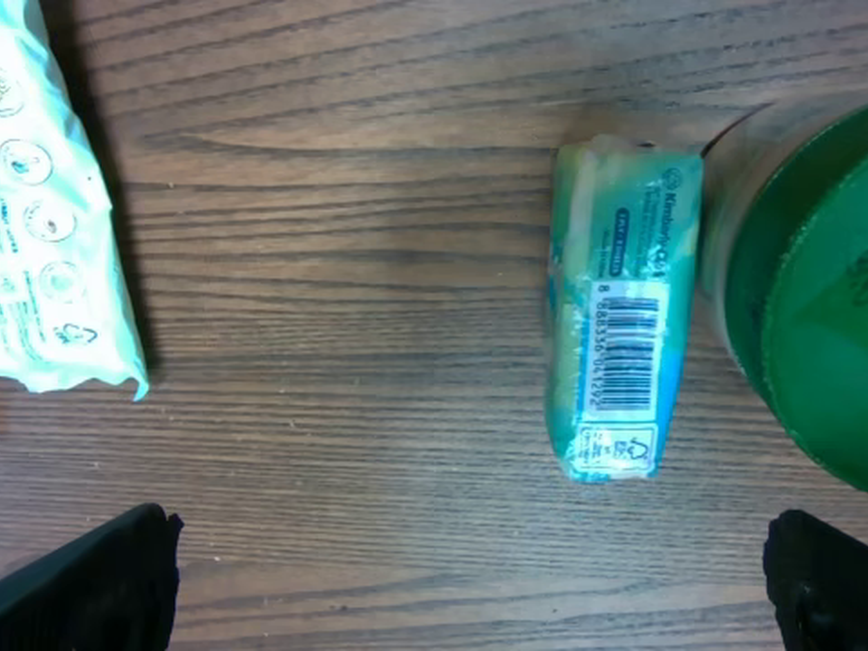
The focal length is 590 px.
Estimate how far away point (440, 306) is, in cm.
18.6
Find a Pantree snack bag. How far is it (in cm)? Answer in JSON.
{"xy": [626, 192], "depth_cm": 11.6}
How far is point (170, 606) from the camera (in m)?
0.09
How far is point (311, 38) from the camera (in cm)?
16.4
